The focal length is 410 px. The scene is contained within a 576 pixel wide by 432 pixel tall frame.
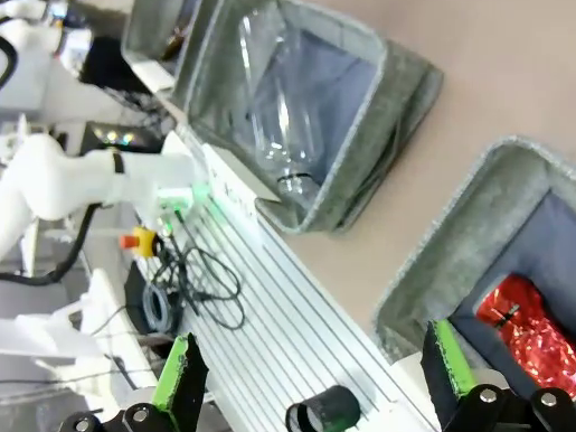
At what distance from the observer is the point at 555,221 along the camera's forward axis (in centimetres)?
30.5

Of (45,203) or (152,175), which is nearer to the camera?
(45,203)

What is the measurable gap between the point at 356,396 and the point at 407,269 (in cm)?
39.7

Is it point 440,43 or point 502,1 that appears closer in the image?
point 502,1

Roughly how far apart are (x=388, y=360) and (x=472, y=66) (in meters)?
0.30

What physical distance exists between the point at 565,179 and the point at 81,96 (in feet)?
13.91

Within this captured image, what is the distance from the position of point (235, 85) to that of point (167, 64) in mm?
271

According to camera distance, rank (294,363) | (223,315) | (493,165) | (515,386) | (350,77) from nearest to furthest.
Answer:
(493,165), (515,386), (350,77), (294,363), (223,315)

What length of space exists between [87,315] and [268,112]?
34.41 inches

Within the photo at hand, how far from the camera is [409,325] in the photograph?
1.269 ft

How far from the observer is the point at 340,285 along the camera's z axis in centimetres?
48.3

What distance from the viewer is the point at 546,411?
3.25 inches

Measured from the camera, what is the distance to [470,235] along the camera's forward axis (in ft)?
1.12

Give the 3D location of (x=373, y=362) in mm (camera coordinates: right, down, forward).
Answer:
(134, 229, 605)

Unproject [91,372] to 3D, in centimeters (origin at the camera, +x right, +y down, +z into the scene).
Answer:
(-66.7, 51.3, 119.3)

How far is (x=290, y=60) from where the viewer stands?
1.754 ft

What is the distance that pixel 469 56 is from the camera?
0.37 metres

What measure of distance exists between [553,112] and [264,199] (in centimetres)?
32.1

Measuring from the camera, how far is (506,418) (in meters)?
0.09

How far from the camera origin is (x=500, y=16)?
1.118ft

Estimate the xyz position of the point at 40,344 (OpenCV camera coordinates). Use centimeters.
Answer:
(-59.0, 29.3, 81.3)

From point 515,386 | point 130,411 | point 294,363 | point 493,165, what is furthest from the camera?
point 294,363

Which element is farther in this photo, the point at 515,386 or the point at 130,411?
the point at 515,386
